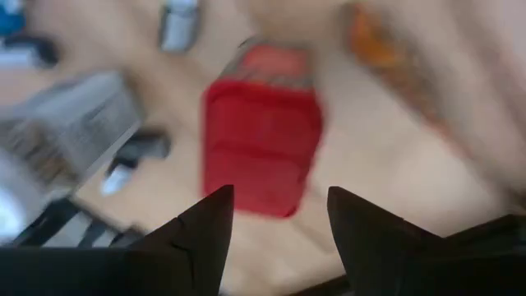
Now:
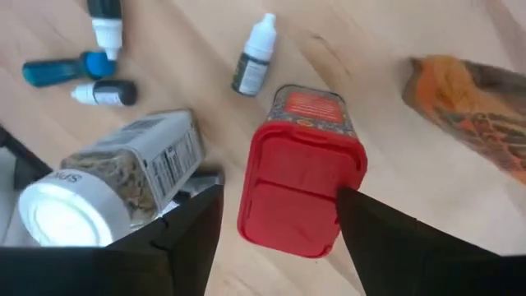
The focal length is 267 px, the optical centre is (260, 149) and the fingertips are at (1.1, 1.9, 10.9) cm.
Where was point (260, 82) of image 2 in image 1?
[189, 36]
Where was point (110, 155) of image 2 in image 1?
[10, 126]
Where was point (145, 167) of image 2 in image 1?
[59, 135]
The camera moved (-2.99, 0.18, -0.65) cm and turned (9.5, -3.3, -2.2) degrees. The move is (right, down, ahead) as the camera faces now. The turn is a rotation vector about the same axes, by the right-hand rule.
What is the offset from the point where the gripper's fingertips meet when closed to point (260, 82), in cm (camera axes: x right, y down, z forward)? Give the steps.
Match in image 1: (189, 36)
Lens distortion: small
Without the rotation = (189, 36) rotated by (-9.5, 3.3, 2.2) degrees = (212, 84)
Parallax in x = 212 - 260 = -48 px
Pixels from centre = 212 - 260 = -48 px
Depth = (focal length * move right - pixels from centre * move ahead) / parallax = (267 * (-2.99) - (-48) * (-0.65)) / (-48) = (-798.33 - 31.2) / (-48) = -829.53 / (-48) = 17.3 cm
Right of the camera = (x - centre x) * depth / focal length = (260 - 260) * 17.3 / 267 = 0.0 cm
Down from the camera = (y - centre y) * depth / focal length = (82 - 149) * 17.3 / 267 = -4.3 cm
From the fingertips = (right, down, depth) - fingertips = (0.0, -4.3, 17.3) - (1.1, 1.9, 10.9) = (-1.1, -6.2, 6.4) cm
Would closing now pinch that exact spot? no
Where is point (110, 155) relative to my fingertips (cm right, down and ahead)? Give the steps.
Match in image 1: (10, 126)
Lens distortion: small
Without the rotation = (10, 126) rotated by (-9.5, 3.3, 2.2) degrees = (38, 162)
Parallax in x = 38 - 110 = -72 px
Pixels from centre = 38 - 260 = -222 px
Depth = (focal length * move right - pixels from centre * move ahead) / parallax = (267 * (-2.99) - (-222) * (-0.65)) / (-72) = (-798.33 - 144.3) / (-72) = -942.63 / (-72) = 13.1 cm
Right of the camera = (x - centre x) * depth / focal length = (110 - 260) * 13.1 / 267 = -7.4 cm
Down from the camera = (y - centre y) * depth / focal length = (155 - 149) * 13.1 / 267 = 0.3 cm
From the fingertips = (right, down, depth) - fingertips = (-7.4, 0.3, 13.1) - (1.1, 1.9, 10.9) = (-8.5, -1.6, 2.2) cm
Would closing now pinch that exact spot? no
